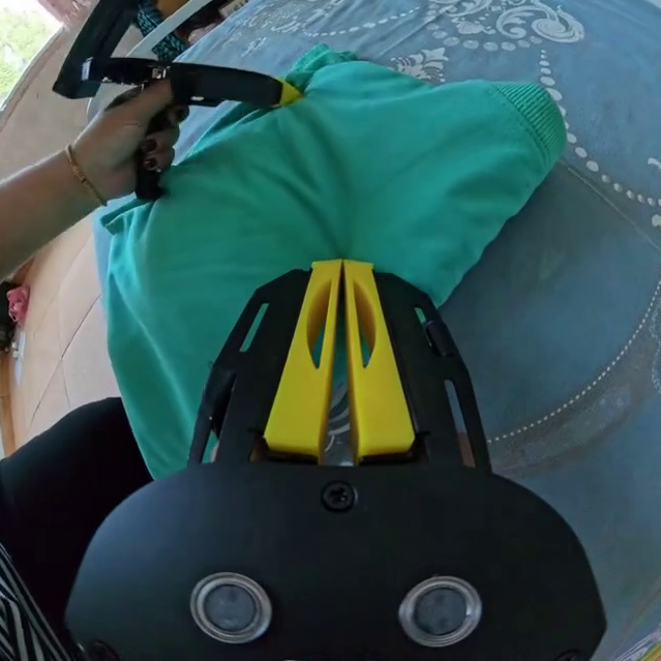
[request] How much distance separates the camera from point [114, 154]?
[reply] About 0.155 m from the camera.
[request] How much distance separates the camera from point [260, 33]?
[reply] About 0.332 m from the camera.
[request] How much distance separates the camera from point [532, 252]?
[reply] About 0.163 m from the camera.
